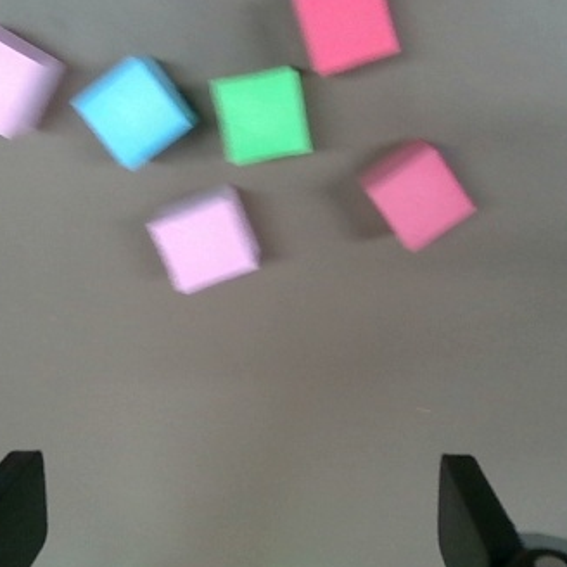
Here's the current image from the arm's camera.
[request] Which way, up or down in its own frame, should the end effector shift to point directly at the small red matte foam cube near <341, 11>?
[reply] Up
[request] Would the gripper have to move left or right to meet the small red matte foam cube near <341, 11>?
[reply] Right
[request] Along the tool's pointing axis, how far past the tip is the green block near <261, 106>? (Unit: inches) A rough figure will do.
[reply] 14 inches
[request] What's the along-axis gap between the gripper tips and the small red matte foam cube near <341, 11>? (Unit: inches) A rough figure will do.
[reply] 13 inches
